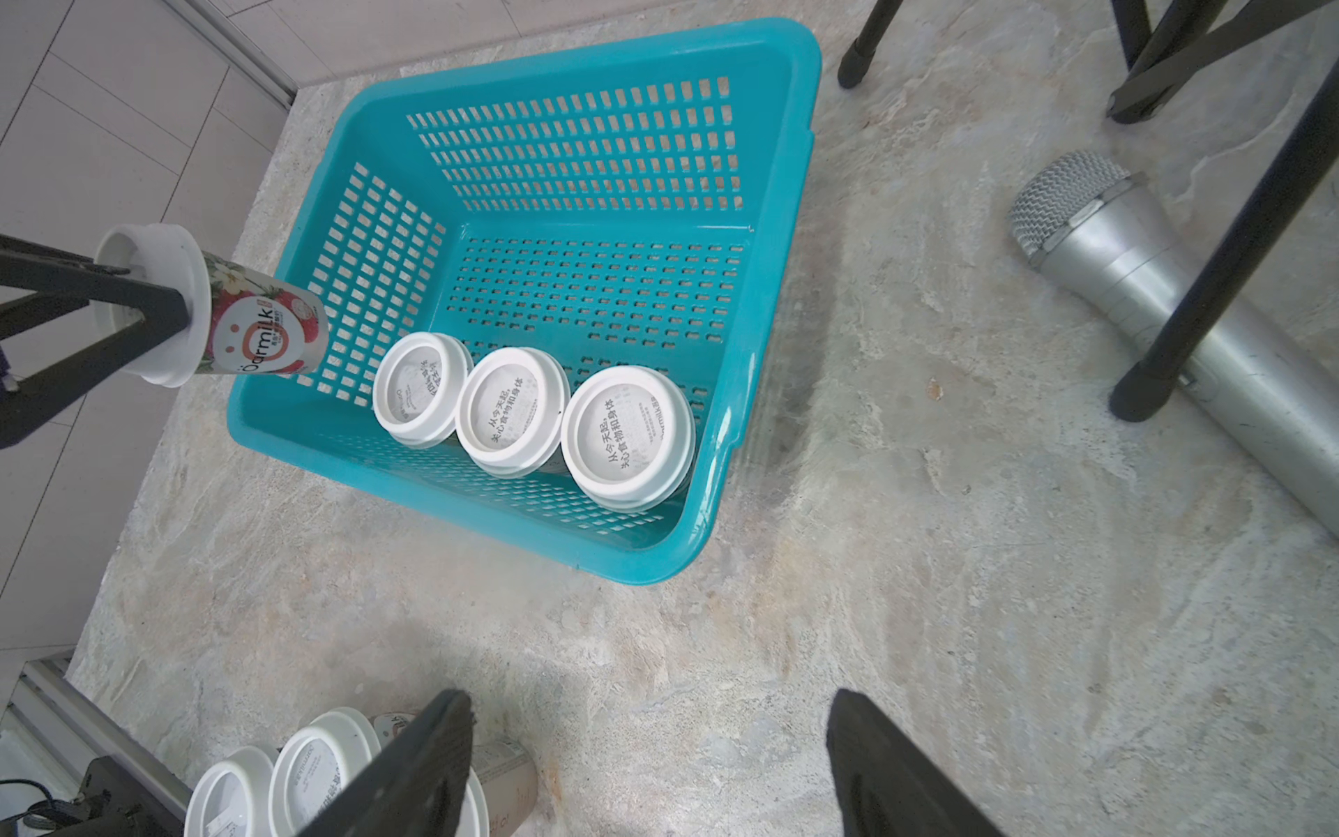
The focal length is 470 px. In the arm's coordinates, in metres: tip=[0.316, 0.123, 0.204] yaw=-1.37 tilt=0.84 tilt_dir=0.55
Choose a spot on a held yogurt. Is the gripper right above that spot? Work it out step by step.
Held yogurt: at (245, 335)
Where the gripper would land: (774, 643)
Error right in the picture ~ -0.248 m
Error up in the picture ~ 0.146 m
Picture right, in the arm's axes = (cos(yaw), sin(yaw)) = (cos(-1.37), sin(-1.37)) = (0.199, -0.980)
Picture up, in the arm's axes = (-sin(yaw), cos(yaw)) = (0.980, 0.199)
Move = error right * picture right + error up * picture up = -0.248 * (0.199, -0.980) + 0.146 * (0.980, 0.199) = (0.094, 0.272) m
New position = tip + move = (0.316, 0.123) + (0.094, 0.272) = (0.410, 0.395) m
Length of the move = sqrt(0.094**2 + 0.272**2) = 0.288 m
Lined up (within 0.02 m)? 0.288 >= 0.02, so no
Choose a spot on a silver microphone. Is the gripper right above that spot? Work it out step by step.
Silver microphone: at (1160, 276)
Where the gripper would land: (774, 643)
Error right in the picture ~ 0.186 m
Error up in the picture ~ 0.152 m
Picture right, in the arm's axes = (cos(yaw), sin(yaw)) = (cos(-1.37), sin(-1.37)) = (0.199, -0.980)
Picture up, in the arm's axes = (-sin(yaw), cos(yaw)) = (0.980, 0.199)
Move = error right * picture right + error up * picture up = 0.186 * (0.199, -0.980) + 0.152 * (0.980, 0.199) = (0.186, -0.152) m
New position = tip + move = (0.316, 0.123) + (0.186, -0.152) = (0.502, -0.029) m
Length of the move = sqrt(0.186**2 + (-0.152)**2) = 0.240 m
Lined up (within 0.02 m)? 0.240 >= 0.02, so no
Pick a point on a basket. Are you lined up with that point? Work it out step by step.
Basket: at (790, 182)
Where the gripper would land: (774, 643)
Error right in the picture ~ 0.035 m
Error up in the picture ~ 0.188 m
Picture right, in the arm's axes = (cos(yaw), sin(yaw)) = (cos(-1.37), sin(-1.37)) = (0.199, -0.980)
Picture up, in the arm's axes = (-sin(yaw), cos(yaw)) = (0.980, 0.199)
Move = error right * picture right + error up * picture up = 0.035 * (0.199, -0.980) + 0.188 * (0.980, 0.199) = (0.191, 0.003) m
New position = tip + move = (0.316, 0.123) + (0.191, 0.003) = (0.507, 0.126) m
Length of the move = sqrt(0.191**2 + 0.003**2) = 0.191 m
Lined up (within 0.02 m)? 0.191 >= 0.02, so no
